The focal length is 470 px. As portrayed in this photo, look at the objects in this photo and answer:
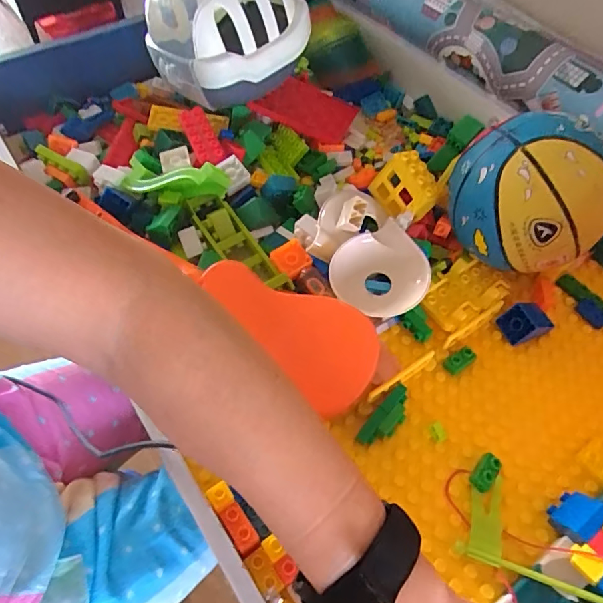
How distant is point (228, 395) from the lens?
0.222 meters

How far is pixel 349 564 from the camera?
0.712 feet

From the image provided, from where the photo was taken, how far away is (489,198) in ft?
1.375

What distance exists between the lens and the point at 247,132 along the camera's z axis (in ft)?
1.929

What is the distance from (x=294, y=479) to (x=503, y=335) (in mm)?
329

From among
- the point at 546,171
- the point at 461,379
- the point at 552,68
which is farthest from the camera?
the point at 552,68

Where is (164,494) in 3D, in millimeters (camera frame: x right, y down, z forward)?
(-149, 209, 513)

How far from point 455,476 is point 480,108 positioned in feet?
1.548

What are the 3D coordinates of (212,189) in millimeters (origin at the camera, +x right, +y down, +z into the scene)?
(-95, -120, 506)

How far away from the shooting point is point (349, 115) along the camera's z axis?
68.6cm

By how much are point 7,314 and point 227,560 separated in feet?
0.661

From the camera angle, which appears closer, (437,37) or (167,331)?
(167,331)

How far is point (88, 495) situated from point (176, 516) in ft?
0.328

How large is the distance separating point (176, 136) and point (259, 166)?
10.7cm

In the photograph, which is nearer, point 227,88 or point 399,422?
point 399,422

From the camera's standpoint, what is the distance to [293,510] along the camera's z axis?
0.218 metres

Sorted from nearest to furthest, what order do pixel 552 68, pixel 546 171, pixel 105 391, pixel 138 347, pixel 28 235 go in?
pixel 28 235 < pixel 138 347 < pixel 546 171 < pixel 552 68 < pixel 105 391

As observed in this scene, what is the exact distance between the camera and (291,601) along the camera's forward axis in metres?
0.341

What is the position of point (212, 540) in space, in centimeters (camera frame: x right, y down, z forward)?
(-5.8, 15.5, 30.9)

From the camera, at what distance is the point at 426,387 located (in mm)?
447

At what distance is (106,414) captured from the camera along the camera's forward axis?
1.929ft

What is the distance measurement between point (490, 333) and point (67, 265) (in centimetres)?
39.7

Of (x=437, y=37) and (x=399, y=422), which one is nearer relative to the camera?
(x=399, y=422)
